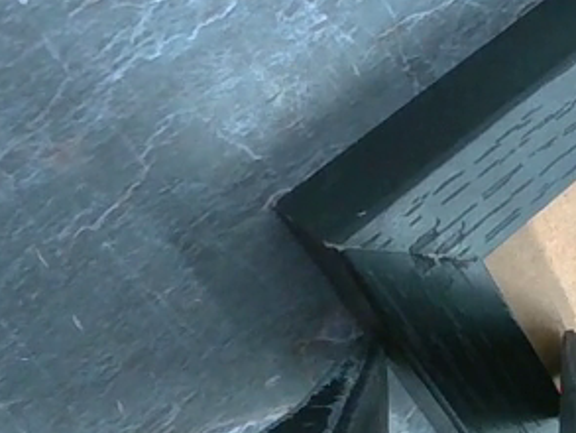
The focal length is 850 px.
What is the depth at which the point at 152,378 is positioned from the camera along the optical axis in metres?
0.143

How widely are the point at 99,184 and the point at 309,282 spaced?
0.037 m

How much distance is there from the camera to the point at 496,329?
0.445 ft

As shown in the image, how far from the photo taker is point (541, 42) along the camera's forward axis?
137mm

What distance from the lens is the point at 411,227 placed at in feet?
0.416

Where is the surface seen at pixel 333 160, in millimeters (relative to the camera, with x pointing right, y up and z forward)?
(8, 9, 142)

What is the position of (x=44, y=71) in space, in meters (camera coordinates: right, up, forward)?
(-0.032, 0.020, 0.127)

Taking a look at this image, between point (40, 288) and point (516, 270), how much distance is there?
0.075 metres

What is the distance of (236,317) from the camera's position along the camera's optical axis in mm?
144

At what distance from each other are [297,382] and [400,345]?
0.082 ft

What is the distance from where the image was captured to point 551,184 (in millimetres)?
132

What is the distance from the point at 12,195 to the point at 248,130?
0.034 meters

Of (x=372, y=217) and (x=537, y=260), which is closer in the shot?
(x=372, y=217)

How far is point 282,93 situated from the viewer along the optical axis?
0.137m

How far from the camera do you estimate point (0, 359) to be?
135 mm

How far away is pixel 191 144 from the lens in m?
0.135

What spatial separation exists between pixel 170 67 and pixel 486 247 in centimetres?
5.4

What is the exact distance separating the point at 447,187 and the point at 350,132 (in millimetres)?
22

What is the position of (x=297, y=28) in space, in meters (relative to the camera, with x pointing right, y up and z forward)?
(0.002, 0.029, 0.136)
